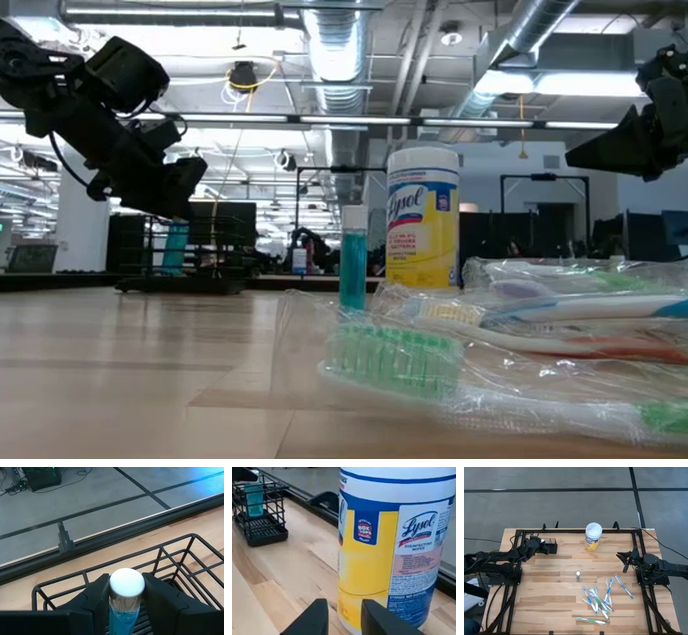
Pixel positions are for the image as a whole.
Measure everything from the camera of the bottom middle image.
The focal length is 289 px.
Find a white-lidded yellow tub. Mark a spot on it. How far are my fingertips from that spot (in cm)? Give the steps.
Where the fingertips would meet: pixel (345, 609), depth: about 10.9 cm
White-lidded yellow tub: pixel (399, 524), depth: about 24.5 cm
Forward = object depth - fingertip depth = 24.5 - 10.9 = 13.6 cm
Right of the fingertips: about 5.9 cm
Down from the fingertips: about -4.9 cm
Distance = sqrt(forward^2 + right^2 + down^2) = sqrt(13.6^2 + 5.9^2 + (-4.9)^2) = 15.6 cm
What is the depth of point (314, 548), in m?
0.526
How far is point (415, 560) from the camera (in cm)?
26.2
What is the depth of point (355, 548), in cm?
27.3
